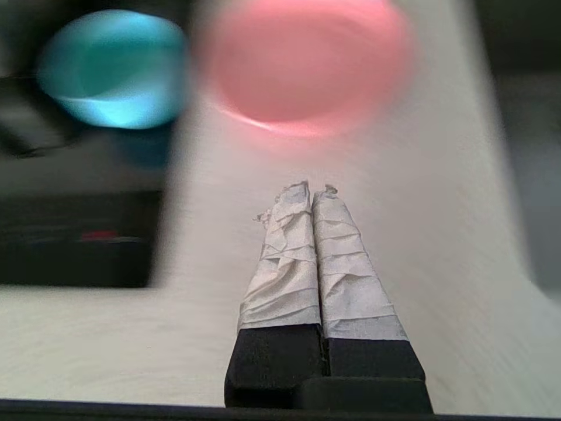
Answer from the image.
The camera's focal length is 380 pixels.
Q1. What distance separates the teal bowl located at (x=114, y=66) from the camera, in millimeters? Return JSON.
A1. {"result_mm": 402}

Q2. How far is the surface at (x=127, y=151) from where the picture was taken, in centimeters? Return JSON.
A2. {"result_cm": 38}

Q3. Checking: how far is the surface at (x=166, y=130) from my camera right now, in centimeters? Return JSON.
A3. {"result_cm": 39}

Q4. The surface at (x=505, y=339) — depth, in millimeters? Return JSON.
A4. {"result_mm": 268}

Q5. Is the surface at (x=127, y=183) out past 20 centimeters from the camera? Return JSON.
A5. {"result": true}

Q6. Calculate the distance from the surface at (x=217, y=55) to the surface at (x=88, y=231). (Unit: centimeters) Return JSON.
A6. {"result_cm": 22}

